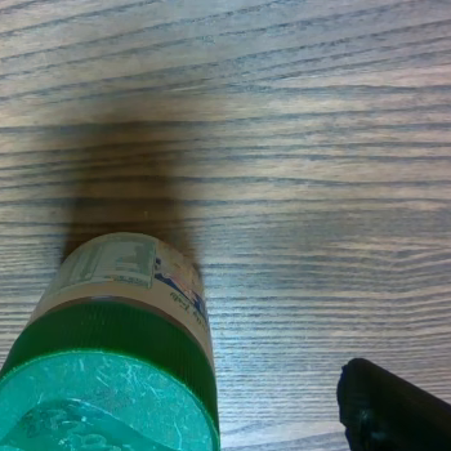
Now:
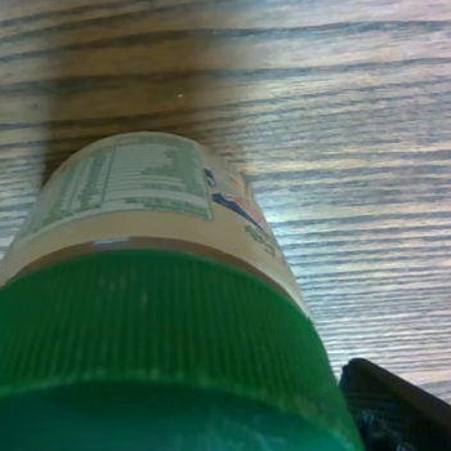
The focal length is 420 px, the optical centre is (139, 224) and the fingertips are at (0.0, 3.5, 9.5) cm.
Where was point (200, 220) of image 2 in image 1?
[142, 288]
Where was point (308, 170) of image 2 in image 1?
[231, 263]
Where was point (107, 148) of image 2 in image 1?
[101, 243]
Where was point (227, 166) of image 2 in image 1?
[175, 257]
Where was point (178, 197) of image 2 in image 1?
[133, 275]
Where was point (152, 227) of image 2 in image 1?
[114, 291]
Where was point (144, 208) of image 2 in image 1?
[113, 281]
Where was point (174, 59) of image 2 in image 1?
[143, 191]
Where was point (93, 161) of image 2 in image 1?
[91, 251]
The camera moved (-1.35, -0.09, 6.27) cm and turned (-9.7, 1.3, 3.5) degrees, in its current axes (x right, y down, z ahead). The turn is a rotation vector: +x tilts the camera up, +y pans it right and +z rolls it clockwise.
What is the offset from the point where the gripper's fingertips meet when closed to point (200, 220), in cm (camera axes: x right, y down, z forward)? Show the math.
Match in image 1: (142, 288)
Lens distortion: small
Without the rotation = (142, 288) rotated by (9.7, -1.3, -3.5) degrees = (134, 216)
Parallax in x = 134 − 200 = -66 px
Pixels from centre = 134 − 139 = -5 px
Depth = (focal length × move right − pixels from centre × move ahead) ÷ parallax = (420 × (-1.35) − (-5) × 6.27) ÷ (-66) = (-567 − (-31.35)) ÷ (-66) = -535.65 ÷ (-66) = 8.1 cm
Right of the camera = (x − centre x) × depth ÷ focal length = (200 − 139) × 8.1 ÷ 420 = 1.2 cm
Down from the camera = (y − centre y) × depth ÷ focal length = (220 − 224) × 8.1 ÷ 420 = -0.1 cm
From the fingertips = (right, down, depth) − fingertips = (1.2, -0.1, 8.1) − (0.0, 3.5, 9.5) = (1.2, -3.6, -1.4) cm
Would closing now pinch that exact spot? no
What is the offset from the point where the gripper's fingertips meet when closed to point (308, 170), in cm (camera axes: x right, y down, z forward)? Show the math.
Match in image 1: (231, 263)
Lens distortion: small
Without the rotation = (231, 263) rotated by (9.7, -1.3, -3.5) degrees = (221, 186)
Parallax in x = 221 − 308 = -87 px
Pixels from centre = 221 − 139 = 82 px
Depth = (focal length × move right − pixels from centre × move ahead) ÷ parallax = (420 × (-1.35) − 82 × 6.27) ÷ (-87) = (-567 − 514.14) ÷ (-87) = -1081.14 ÷ (-87) = 12.4 cm
Right of the camera = (x − centre x) × depth ÷ focal length = (308 − 139) × 12.4 ÷ 420 = 5.0 cm
Down from the camera = (y − centre y) × depth ÷ focal length = (170 − 224) × 12.4 ÷ 420 = -1.6 cm
From the fingertips = (right, down, depth) − fingertips = (5.0, -1.6, 12.4) − (0.0, 3.5, 9.5) = (5.0, -5.1, 2.9) cm
Would closing now pinch that exact spot? no
